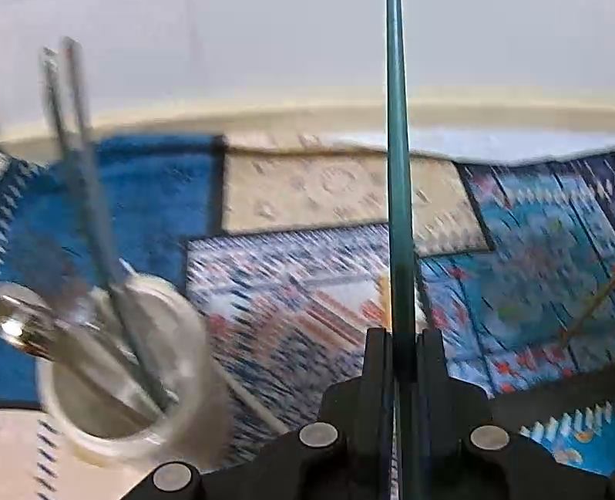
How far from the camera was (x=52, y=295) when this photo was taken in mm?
219

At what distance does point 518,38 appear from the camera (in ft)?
1.192

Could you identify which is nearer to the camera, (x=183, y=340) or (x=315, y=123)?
(x=183, y=340)

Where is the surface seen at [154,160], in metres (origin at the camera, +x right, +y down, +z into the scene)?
(-0.144, -0.079, 0.418)

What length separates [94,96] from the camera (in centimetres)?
38.6

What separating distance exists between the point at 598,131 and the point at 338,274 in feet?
1.074

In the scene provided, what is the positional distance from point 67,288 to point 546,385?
0.991 feet

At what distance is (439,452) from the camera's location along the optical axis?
77mm

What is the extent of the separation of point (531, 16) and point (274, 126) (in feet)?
0.814

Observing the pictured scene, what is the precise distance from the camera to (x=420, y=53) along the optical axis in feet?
1.240

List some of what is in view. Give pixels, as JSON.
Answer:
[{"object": "clear utensil jar", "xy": [129, 384]}, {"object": "teal chopstick", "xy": [396, 98]}]

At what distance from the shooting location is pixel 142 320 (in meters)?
0.238

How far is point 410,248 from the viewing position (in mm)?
133

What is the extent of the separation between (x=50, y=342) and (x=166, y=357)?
0.216 feet

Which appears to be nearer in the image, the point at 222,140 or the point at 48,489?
the point at 48,489

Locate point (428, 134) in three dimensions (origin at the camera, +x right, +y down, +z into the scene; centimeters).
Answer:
(10.9, -10.6, 41.6)

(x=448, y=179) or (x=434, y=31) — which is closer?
(x=434, y=31)

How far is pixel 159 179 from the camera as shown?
1.350ft
